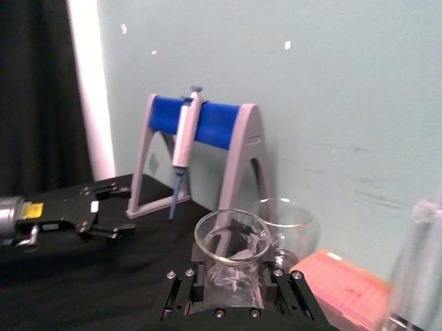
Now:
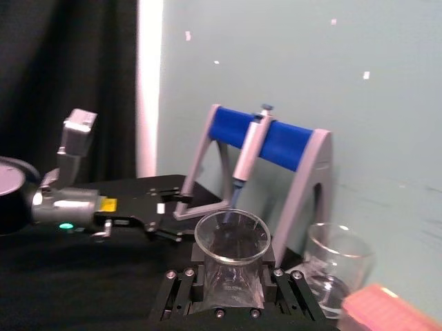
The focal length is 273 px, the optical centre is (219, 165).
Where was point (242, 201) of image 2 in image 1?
[197, 191]
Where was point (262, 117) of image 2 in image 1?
[192, 100]
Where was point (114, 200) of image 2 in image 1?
[41, 204]
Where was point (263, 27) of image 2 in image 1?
[191, 11]
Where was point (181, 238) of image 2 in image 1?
[116, 234]
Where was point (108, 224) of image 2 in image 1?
[34, 231]
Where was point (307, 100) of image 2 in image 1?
[240, 78]
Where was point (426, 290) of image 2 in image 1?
[365, 247]
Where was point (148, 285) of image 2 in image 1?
[93, 289]
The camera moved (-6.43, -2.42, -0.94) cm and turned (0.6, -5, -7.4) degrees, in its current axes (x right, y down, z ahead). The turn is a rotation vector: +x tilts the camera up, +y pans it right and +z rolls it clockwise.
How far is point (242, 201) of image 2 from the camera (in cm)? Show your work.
Same point in image 1: (197, 191)
Lens distortion: small
Without the rotation = (197, 191) rotated by (-0.6, 5, 7.4) degrees = (217, 192)
Shift in x = 217 - 242 = -25 px
Pixels from centre = 217 - 219 = -2 px
Depth = (focal length * move right - pixels from centre * move ahead) / shift = (273 * (-6.43) - (-2) * (-0.94)) / (-25) = (-1755.39 - 1.88) / (-25) = -1757.27 / (-25) = 70.3 cm
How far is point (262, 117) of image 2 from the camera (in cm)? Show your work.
Same point in image 1: (192, 100)
Lens distortion: small
Without the rotation = (192, 100) rotated by (-0.6, 5, 7.4) degrees = (224, 102)
Shift in x = 224 - 262 = -38 px
Pixels from centre = 224 - 219 = 5 px
Depth = (focal length * move right - pixels from centre * move ahead) / shift = (273 * (-6.43) - 5 * (-0.94)) / (-38) = (-1755.39 - (-4.7)) / (-38) = -1750.69 / (-38) = 46.1 cm
